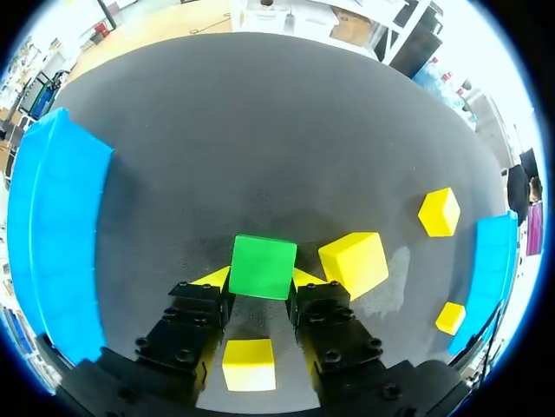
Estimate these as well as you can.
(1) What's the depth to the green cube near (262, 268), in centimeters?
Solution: About 8.9cm.
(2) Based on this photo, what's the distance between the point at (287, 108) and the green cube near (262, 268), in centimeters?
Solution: About 11.0cm.
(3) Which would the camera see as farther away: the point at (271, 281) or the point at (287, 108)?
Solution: The point at (287, 108).
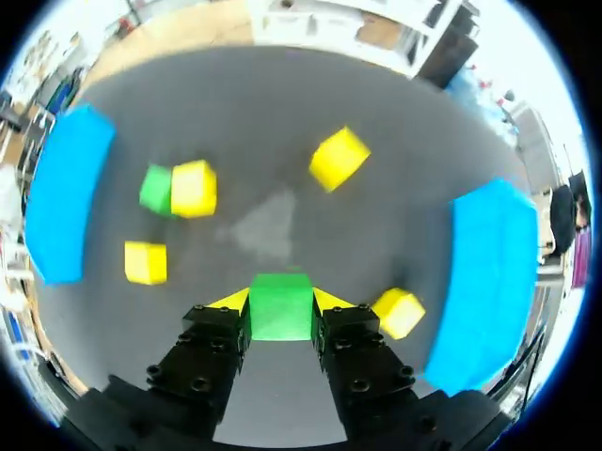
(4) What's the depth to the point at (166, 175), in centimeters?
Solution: About 14.6cm.
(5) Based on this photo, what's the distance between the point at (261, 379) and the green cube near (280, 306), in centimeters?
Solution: About 12.0cm.
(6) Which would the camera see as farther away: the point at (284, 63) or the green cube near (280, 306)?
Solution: The point at (284, 63).
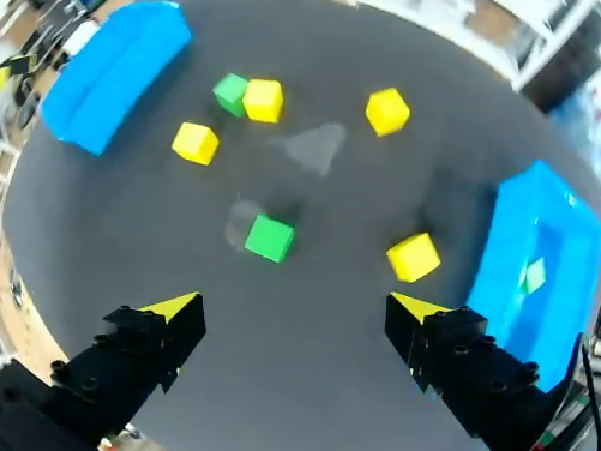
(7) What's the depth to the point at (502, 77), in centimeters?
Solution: About 23.2cm.
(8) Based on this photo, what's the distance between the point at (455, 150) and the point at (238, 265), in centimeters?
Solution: About 24.8cm.
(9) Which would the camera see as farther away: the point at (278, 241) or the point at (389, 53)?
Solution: The point at (389, 53).
